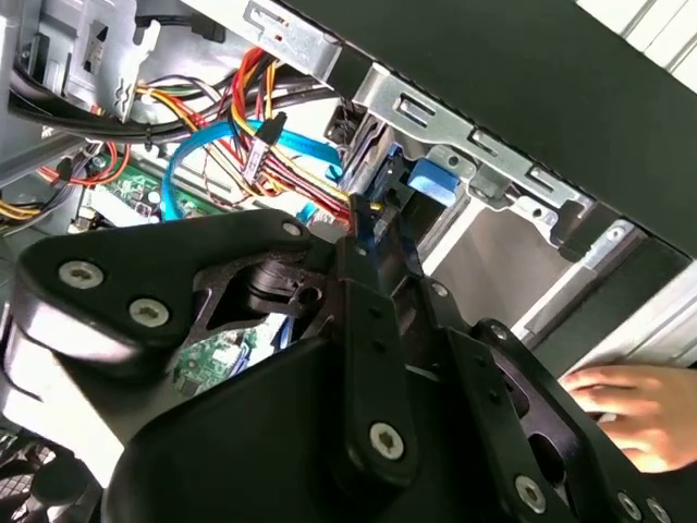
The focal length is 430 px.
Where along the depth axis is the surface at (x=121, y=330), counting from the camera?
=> 0.064 metres
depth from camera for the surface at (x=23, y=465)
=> 0.331 metres
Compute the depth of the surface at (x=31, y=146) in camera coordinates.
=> 0.224 metres
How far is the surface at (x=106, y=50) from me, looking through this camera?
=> 0.218 metres
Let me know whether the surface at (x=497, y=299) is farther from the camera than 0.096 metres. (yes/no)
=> yes
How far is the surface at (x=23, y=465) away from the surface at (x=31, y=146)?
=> 0.259 metres
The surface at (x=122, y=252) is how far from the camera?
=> 0.077 metres
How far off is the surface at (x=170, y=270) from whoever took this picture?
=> 0.079 metres
